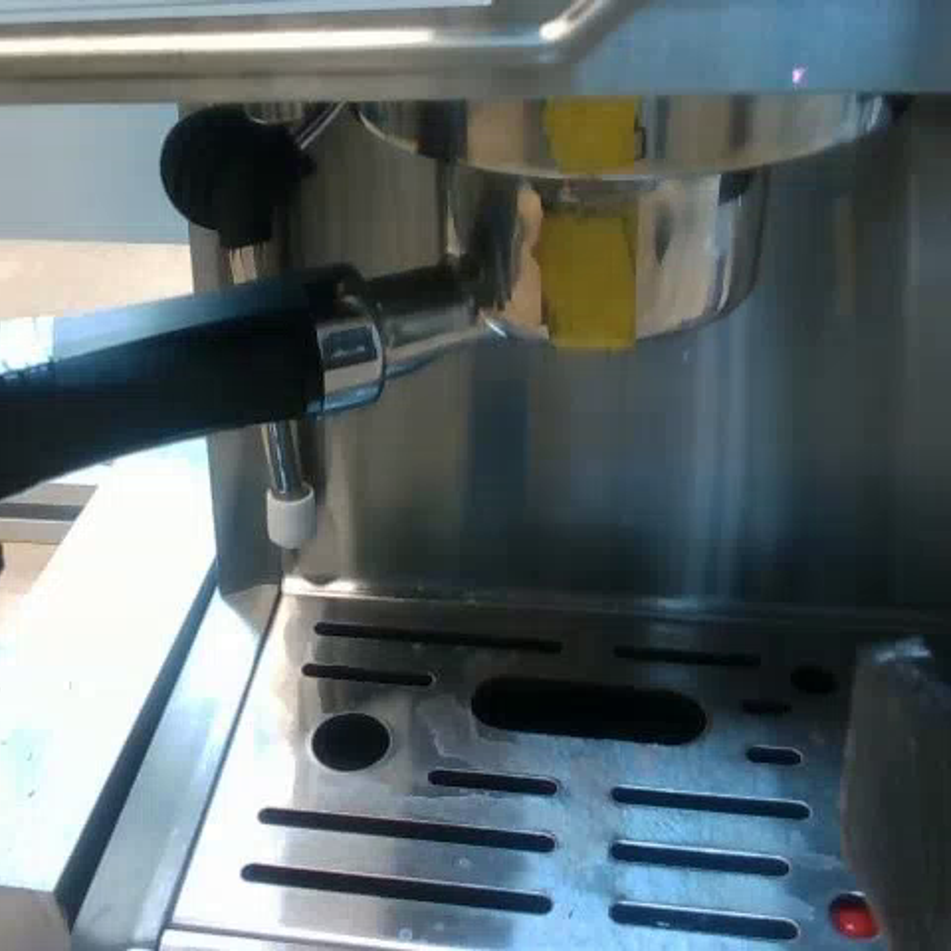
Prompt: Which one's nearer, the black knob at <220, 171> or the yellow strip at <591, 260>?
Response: the yellow strip

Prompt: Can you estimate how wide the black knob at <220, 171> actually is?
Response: 30 mm

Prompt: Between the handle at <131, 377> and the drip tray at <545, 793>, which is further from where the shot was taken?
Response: the drip tray

